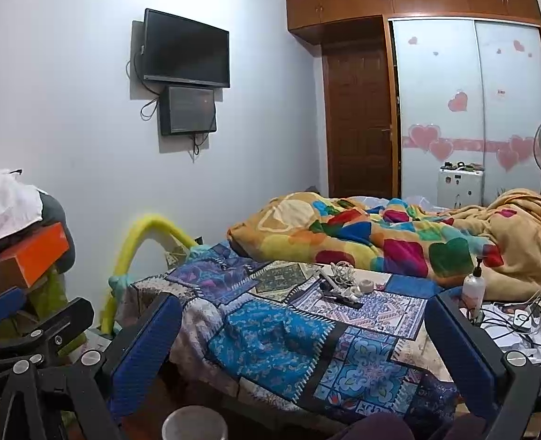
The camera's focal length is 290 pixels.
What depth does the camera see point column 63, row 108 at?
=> I'd estimate 1.01m.
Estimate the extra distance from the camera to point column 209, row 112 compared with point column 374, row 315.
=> My estimate is 1.11m.
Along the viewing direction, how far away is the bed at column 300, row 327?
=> Close to 0.63m.
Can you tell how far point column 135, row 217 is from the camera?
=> 1.46m.
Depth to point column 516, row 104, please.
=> It's 1.64m away.
